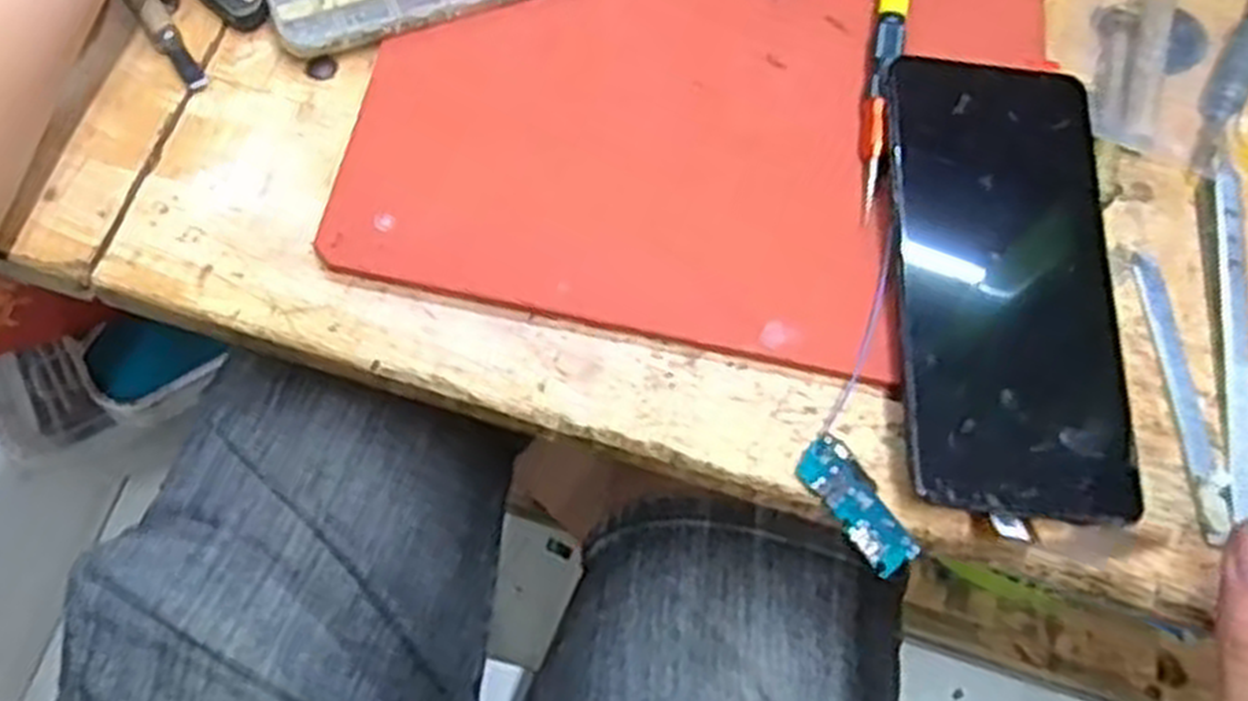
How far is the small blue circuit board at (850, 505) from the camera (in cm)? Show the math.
Opposite edges: (808, 445), (905, 566)
Physical size ≈ 4.9 cm
Size in the image = sqrt((905 - 808)^2 + (566 - 445)^2) = 155 px
Focal length ≈ 1040 px
Depth = focal length * physical size / size in the image = 1040 * 4.9 / 155 = 32.9 cm
